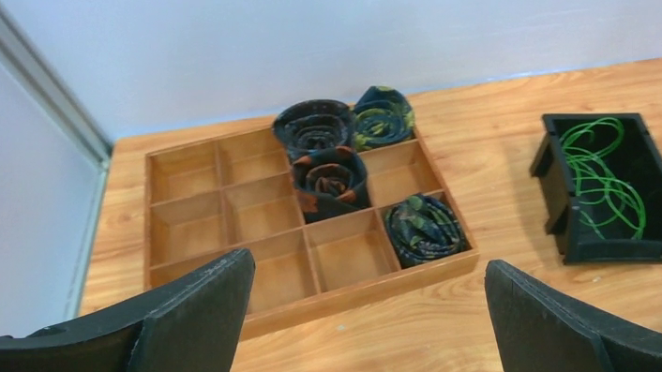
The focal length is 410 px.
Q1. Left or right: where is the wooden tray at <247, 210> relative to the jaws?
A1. left

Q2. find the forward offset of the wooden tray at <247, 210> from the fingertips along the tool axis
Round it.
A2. 10 inches

